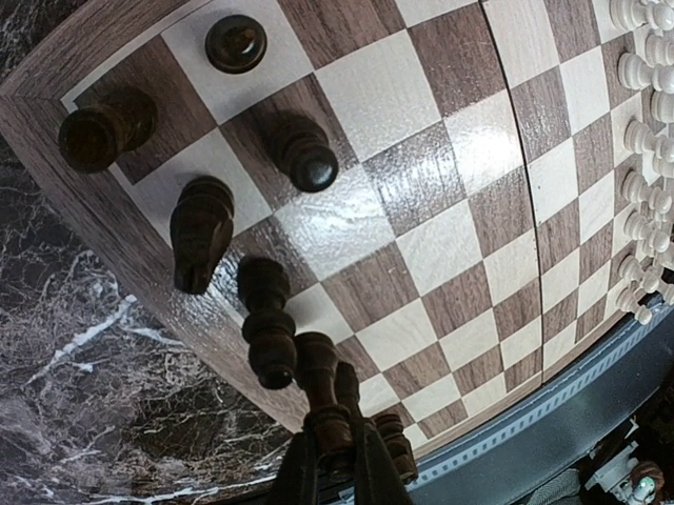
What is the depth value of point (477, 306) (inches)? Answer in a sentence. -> From the lens, point (477, 306) is about 5.9 inches away.
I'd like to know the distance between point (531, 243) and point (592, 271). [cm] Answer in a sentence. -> Point (592, 271) lies at a distance from point (531, 243) of about 6.7 centimetres.
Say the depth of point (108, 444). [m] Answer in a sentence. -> Measured from the camera, point (108, 444) is 0.179 metres away.
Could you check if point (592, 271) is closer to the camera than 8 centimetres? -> Nope
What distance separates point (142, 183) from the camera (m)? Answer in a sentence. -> Along the camera's viewing axis, point (142, 183) is 0.092 metres out.
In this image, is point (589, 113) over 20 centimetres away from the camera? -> Nope
